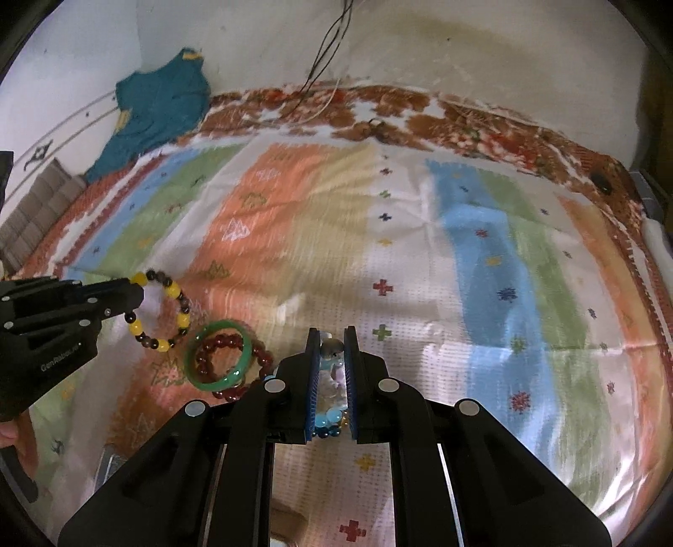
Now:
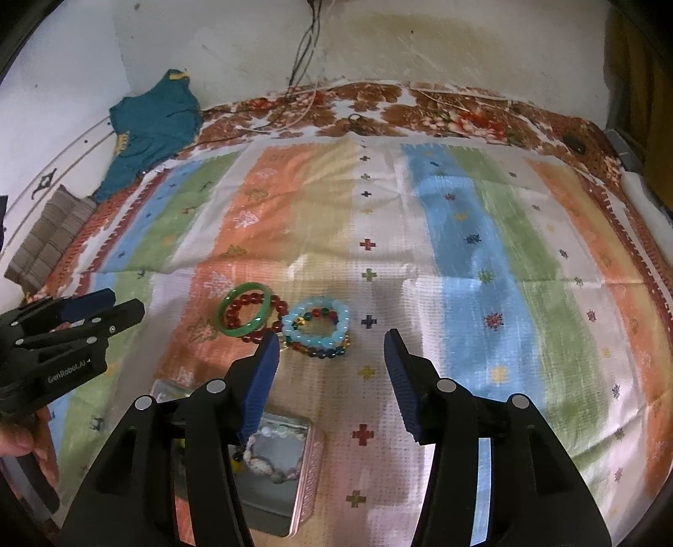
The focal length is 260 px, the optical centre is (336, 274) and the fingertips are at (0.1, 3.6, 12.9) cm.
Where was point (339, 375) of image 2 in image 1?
[330, 460]
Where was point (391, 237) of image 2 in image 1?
[412, 281]
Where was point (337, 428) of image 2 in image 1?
[321, 519]
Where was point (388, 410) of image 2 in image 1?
[387, 509]
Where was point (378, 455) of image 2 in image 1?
out of view
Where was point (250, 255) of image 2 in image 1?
[234, 280]
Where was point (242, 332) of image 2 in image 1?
[213, 387]
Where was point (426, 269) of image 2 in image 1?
[453, 331]
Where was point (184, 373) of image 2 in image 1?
[144, 421]
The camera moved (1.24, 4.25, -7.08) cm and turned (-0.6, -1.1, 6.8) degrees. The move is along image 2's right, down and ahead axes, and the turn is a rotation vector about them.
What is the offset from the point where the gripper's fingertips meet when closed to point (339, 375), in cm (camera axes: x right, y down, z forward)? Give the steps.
In image 1: (330, 460)
Lens distortion: too large to triangulate
Estimated depth ~ 23.0 cm
Right of the camera ~ 0.3 cm
Down from the camera ~ 9.4 cm
From the fingertips = (right, down, depth) - fingertips = (0.3, 9.4, 23.0) - (0.1, 3.6, 12.9) = (0.2, 5.8, 10.1) cm
Would the fingertips close on that exact spot? no
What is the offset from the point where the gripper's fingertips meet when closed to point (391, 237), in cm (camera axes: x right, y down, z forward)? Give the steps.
In image 1: (412, 281)
Lens distortion: small
With the camera's turn undone = (412, 281) rotated by (0.6, 1.1, -6.8) degrees = (418, 269)
Shift in y = 269 - 237 = 32 px
Pixels from centre = 269 - 274 = -5 px
Depth = (focal length * move down - pixels from centre * move ahead) / shift = (260 * 4.25 - (-5) * (-7.08)) / 32 = (1105 - 35.4) / 32 = 1069.6 / 32 = 33.4 cm
Right of the camera ~ 7.3 cm
Down from the camera ~ -4.8 cm
From the fingertips = (right, down, depth) - fingertips = (7.3, -4.8, 33.4) - (0.1, 3.6, 12.9) = (7.2, -8.4, 20.5) cm
Would the fingertips close on that exact spot? no
